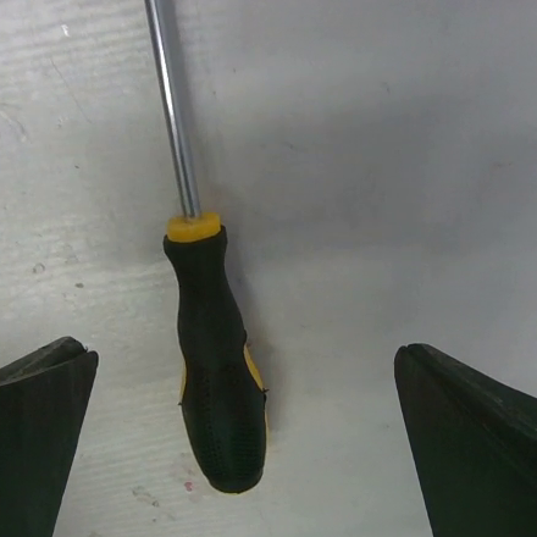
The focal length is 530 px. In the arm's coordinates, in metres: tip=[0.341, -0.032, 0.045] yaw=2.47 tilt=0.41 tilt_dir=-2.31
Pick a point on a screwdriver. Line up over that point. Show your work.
Screwdriver: pixel (221, 389)
Going straight down, the gripper lands at: (239, 300)
Error right in the picture ≈ -0.006 m
Error up in the picture ≈ -0.028 m
Picture right, in the arm's axes = (cos(yaw), sin(yaw)) = (cos(2.47), sin(2.47)) = (-0.783, 0.622)
Picture up, in the arm's axes = (-sin(yaw), cos(yaw)) = (-0.622, -0.783)
Move = error right × picture right + error up × picture up = -0.006 × (-0.783, 0.622) + (-0.028) × (-0.622, -0.783) = (0.022, 0.018) m
Target = tip + move = (0.341, -0.032) + (0.022, 0.018) = (0.363, -0.014) m
Length of the move = √(0.022² + 0.018²) = 0.028 m
Lined up already (within 0.02 m)? 0.028 ≥ 0.02, so no
